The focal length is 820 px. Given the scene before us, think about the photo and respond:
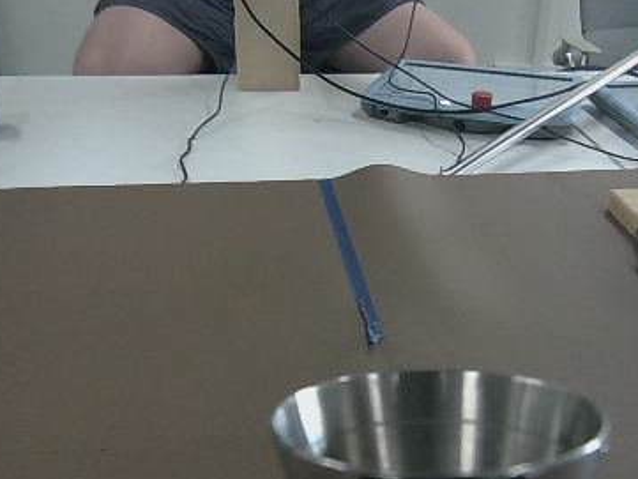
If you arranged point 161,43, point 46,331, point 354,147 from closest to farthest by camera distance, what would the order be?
point 46,331 → point 354,147 → point 161,43

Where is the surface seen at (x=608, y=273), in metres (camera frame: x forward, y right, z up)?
(0.541, 0.194, -0.022)

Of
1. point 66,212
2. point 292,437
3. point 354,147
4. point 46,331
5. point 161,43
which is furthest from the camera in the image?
point 161,43

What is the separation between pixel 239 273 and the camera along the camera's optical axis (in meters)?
0.54

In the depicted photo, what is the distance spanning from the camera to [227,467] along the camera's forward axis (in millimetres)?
374

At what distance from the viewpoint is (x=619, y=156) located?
3.359 ft

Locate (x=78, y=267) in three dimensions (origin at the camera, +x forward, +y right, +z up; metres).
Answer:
(0.544, -0.156, -0.019)

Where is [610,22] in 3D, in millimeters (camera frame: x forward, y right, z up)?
(2223, 796, 594)

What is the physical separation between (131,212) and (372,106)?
0.60 meters

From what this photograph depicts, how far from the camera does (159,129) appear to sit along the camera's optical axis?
109.7 cm

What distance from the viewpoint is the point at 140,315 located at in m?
0.49

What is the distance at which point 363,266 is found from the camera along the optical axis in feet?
1.79

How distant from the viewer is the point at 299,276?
1.753 feet

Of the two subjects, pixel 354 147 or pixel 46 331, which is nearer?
pixel 46 331

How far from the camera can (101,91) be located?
4.081ft

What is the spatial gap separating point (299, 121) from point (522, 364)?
0.74m

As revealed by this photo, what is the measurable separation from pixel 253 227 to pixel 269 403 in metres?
0.21

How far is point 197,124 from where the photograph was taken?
1.11 meters

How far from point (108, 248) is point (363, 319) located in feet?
0.63

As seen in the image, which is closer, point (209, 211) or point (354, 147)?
point (209, 211)

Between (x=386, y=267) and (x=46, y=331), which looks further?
(x=386, y=267)

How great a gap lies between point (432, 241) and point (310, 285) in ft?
0.35

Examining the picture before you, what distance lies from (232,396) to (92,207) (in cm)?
26.1
